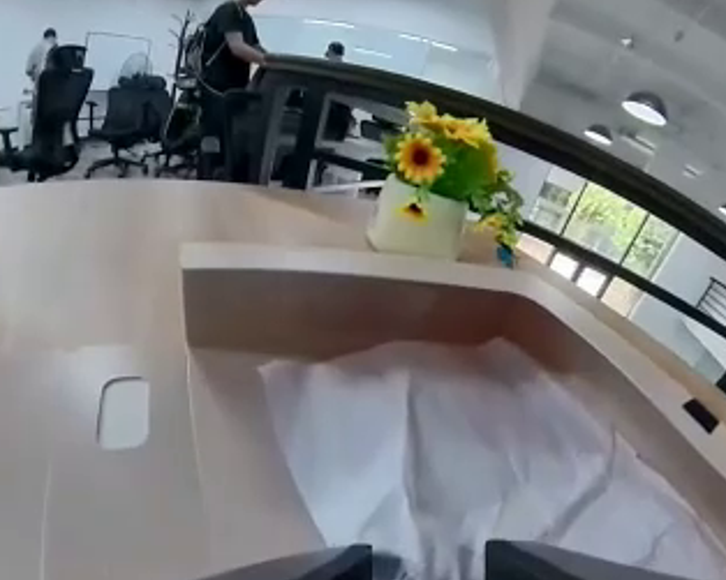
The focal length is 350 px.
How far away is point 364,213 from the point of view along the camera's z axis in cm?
51.6

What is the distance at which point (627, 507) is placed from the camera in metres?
0.10

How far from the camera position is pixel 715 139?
3.50 metres

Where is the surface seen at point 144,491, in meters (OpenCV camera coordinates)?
(-0.075, 0.061, 0.096)

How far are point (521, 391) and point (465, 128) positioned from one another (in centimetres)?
27.6

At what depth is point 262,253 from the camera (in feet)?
0.50

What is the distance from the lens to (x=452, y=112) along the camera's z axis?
766 millimetres

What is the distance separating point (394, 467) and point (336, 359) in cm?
7.3

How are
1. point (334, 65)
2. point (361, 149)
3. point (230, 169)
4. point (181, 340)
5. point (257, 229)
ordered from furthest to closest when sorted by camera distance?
point (361, 149), point (230, 169), point (334, 65), point (257, 229), point (181, 340)

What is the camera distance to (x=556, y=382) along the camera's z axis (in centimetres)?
17.0

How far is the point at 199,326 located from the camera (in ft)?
0.53

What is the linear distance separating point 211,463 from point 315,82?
970 mm

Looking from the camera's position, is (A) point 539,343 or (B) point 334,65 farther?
(B) point 334,65

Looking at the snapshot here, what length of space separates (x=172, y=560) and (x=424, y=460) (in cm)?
9.2

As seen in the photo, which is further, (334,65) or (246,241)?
(334,65)

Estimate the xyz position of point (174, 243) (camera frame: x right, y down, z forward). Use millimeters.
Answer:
(-153, -42, 283)

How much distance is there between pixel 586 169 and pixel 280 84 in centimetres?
79.7

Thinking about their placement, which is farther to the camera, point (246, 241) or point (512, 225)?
point (512, 225)

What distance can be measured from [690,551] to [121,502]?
21.3cm

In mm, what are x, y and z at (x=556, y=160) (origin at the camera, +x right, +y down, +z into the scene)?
(409, -306, 705)

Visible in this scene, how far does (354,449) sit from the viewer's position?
0.12 m

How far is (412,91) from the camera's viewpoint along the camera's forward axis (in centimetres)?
78.6

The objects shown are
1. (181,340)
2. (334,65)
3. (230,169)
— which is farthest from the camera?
(230,169)
